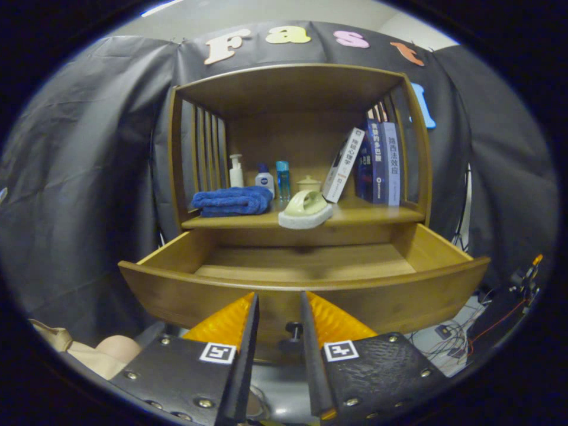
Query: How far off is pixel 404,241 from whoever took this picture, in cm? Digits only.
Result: 39.2
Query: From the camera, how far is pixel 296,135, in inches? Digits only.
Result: 25.4
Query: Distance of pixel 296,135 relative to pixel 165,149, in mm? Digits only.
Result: 551
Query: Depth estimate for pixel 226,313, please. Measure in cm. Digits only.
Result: 10.2
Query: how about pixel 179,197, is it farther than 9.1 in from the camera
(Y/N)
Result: Y
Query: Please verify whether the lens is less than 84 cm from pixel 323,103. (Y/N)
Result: Y
